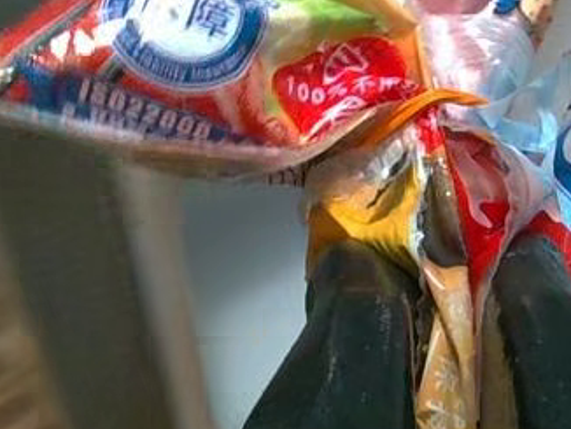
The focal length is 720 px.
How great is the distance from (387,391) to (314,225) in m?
0.035

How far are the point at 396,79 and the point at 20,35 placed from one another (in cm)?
4.7

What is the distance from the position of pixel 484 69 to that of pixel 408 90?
1.3 cm

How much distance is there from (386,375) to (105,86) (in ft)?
0.143

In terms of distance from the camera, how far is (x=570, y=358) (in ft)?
0.214

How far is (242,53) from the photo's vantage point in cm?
8.7

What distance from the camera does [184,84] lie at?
0.274 ft

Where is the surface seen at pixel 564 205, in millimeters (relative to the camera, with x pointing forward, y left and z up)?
(103, -42, 1)

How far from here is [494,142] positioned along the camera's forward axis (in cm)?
9.3

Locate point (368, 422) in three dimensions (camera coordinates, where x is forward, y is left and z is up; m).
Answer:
(0.063, -0.007, -0.018)

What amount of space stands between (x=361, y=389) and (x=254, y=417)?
1.1 cm

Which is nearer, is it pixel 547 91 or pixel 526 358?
pixel 526 358

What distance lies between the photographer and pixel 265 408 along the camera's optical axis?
0.069 m

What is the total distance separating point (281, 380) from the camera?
0.070 meters

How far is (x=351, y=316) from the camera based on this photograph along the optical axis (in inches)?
2.82

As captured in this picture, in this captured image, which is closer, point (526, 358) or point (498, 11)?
point (526, 358)

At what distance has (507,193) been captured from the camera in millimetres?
90

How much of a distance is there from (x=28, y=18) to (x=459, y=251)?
0.187ft

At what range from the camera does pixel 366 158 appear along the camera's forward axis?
3.73 inches

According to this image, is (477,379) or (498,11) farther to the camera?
(498,11)

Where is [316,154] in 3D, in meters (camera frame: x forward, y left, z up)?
(0.091, -0.004, 0.008)
